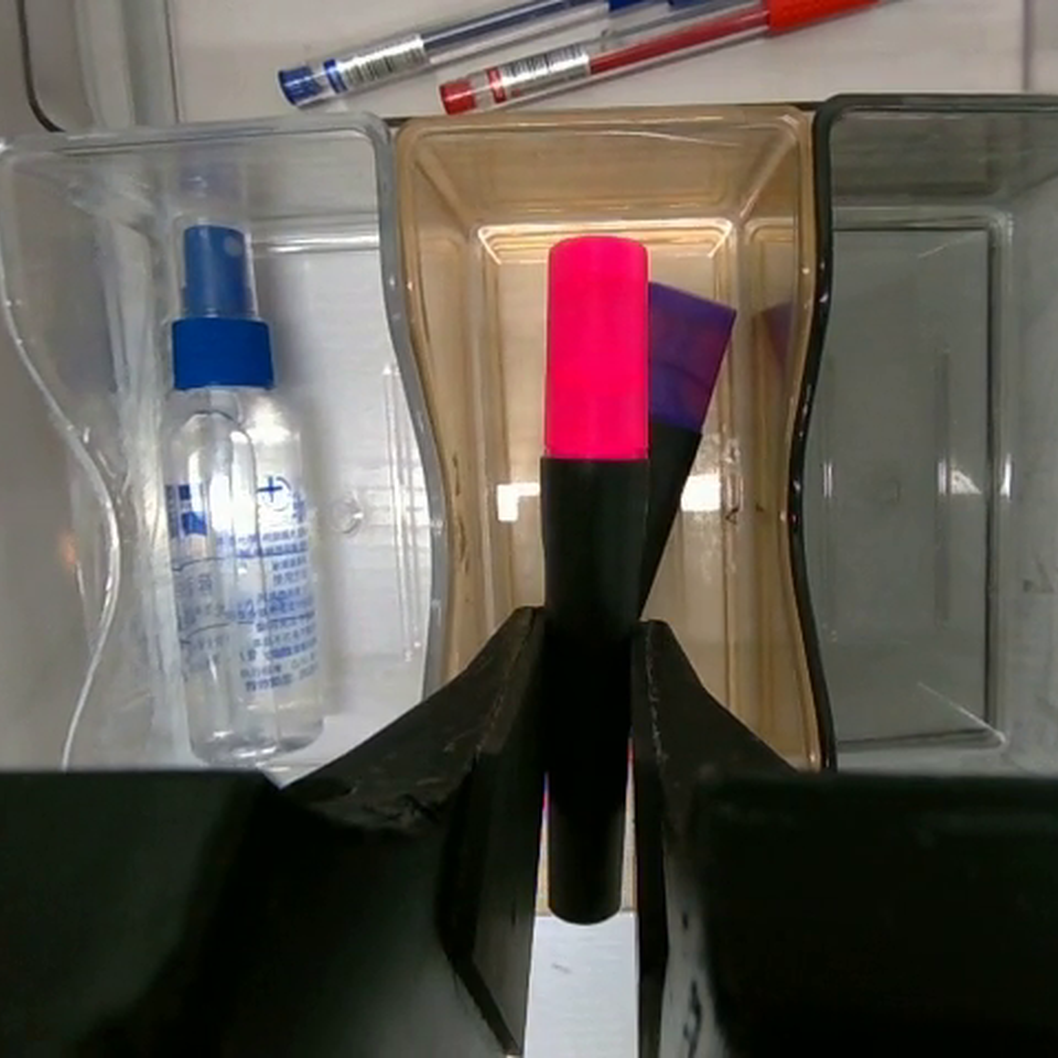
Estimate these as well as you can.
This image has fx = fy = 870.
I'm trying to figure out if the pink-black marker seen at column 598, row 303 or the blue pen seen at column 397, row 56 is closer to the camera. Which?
The pink-black marker.
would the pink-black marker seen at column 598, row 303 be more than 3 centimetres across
No.
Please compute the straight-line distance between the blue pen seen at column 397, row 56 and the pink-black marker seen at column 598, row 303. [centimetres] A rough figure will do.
14 centimetres.
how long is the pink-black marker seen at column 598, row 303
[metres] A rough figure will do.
0.10 metres.
